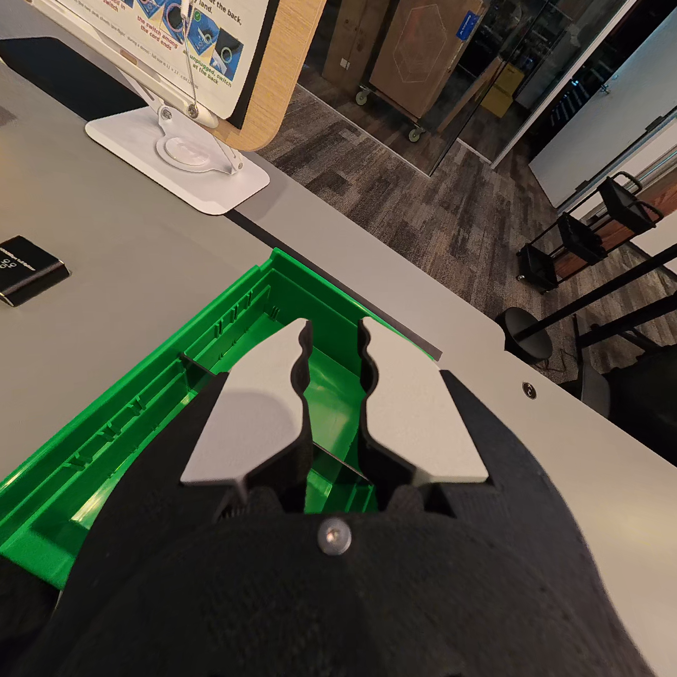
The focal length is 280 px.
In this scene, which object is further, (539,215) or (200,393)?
(539,215)

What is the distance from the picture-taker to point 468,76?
9.979ft

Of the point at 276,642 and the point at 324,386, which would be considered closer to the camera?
the point at 276,642

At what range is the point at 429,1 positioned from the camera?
197.7cm

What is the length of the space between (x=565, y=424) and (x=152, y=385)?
679mm

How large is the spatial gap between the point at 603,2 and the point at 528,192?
142.3cm

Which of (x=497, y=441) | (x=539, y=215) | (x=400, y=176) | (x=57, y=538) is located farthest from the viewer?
(x=539, y=215)

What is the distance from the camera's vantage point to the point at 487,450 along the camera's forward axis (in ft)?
0.227

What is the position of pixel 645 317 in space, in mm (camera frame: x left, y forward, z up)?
(-1864, 1727, 125)

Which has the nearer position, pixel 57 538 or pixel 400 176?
pixel 57 538

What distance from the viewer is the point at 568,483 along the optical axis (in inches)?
18.66

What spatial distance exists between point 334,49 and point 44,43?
2913 millimetres

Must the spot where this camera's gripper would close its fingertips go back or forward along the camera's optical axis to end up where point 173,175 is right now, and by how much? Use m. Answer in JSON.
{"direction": "forward", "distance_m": 0.279}

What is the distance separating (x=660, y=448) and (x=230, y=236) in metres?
1.302

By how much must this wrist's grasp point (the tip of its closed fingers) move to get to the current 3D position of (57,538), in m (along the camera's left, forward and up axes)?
(0.187, 0.045, -0.141)

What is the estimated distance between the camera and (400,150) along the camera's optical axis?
8.231 ft

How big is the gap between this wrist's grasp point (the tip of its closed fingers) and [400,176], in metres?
2.539

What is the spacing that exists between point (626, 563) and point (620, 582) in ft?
0.134

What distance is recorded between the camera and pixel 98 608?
0.045 m

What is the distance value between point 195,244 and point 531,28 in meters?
3.836

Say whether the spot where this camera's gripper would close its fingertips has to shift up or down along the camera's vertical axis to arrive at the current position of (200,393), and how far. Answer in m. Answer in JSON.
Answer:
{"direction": "down", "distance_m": 0.024}

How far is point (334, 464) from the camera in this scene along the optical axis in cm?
25.6

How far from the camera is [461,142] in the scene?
127.60 inches

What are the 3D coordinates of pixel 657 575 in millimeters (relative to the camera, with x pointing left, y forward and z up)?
(-511, 454, -379)

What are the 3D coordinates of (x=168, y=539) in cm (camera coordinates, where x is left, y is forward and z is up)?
(3.2, 5.3, -3.8)

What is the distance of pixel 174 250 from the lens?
0.371m

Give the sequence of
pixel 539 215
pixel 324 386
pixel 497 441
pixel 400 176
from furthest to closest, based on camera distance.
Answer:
pixel 539 215
pixel 400 176
pixel 324 386
pixel 497 441
